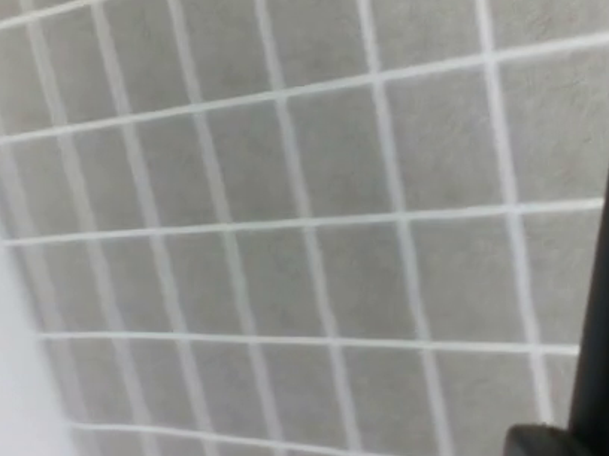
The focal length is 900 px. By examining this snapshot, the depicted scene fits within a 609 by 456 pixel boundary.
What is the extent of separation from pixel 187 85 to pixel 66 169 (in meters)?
0.10

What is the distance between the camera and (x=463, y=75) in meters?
0.31

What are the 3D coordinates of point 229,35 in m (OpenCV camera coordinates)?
(-0.030, -0.076, 0.357)

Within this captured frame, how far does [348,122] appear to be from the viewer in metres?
0.34

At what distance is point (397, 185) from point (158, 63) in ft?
0.40

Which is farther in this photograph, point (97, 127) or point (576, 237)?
point (97, 127)

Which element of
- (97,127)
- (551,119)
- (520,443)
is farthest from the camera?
(97,127)

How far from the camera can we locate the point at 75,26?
1.334 ft

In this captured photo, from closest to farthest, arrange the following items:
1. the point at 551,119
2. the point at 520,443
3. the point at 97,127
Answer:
the point at 520,443
the point at 551,119
the point at 97,127

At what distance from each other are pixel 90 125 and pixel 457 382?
20.6cm

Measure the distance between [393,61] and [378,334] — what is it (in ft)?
0.34

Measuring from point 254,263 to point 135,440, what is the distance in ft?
0.48

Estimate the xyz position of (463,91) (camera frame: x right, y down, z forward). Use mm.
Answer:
(53, -45, 307)

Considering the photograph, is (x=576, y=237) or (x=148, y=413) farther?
(x=148, y=413)

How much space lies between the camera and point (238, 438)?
1.376 feet

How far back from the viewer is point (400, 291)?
13.43 inches

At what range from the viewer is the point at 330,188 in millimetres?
347

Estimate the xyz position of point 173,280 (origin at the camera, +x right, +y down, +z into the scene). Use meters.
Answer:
(-0.061, 0.025, 0.415)

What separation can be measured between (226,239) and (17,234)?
0.14 metres

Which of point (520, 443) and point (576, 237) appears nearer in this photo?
point (520, 443)

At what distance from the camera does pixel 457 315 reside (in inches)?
12.98

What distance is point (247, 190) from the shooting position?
37.2cm

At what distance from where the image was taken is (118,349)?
454 millimetres
